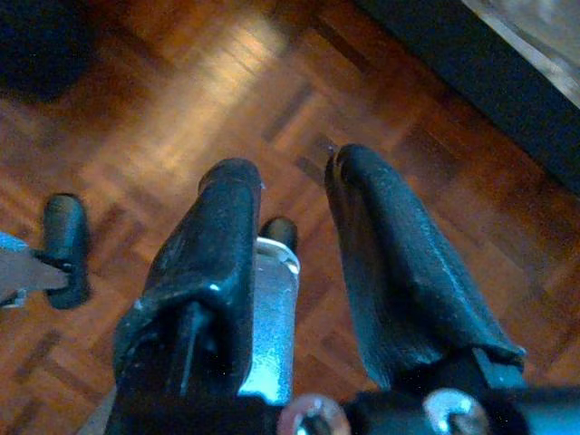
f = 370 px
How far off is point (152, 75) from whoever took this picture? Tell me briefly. Depth: 628 mm.
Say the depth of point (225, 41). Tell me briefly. Roughly 629 mm.
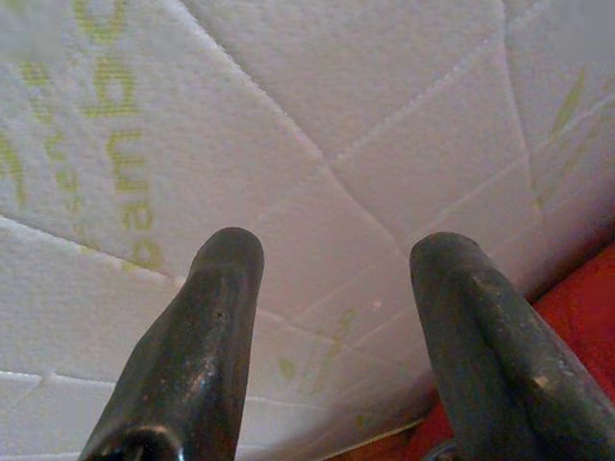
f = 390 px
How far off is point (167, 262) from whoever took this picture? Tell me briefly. Depth: 212 mm.
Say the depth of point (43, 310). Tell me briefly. Roughly 207 mm.
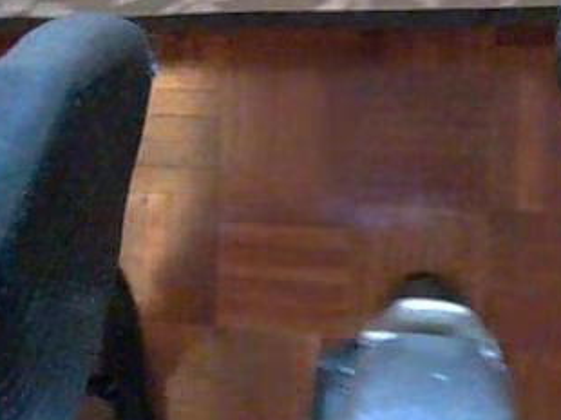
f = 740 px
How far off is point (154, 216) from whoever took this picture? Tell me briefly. Depth: 721 mm.
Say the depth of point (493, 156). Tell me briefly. Roughly 643 mm.
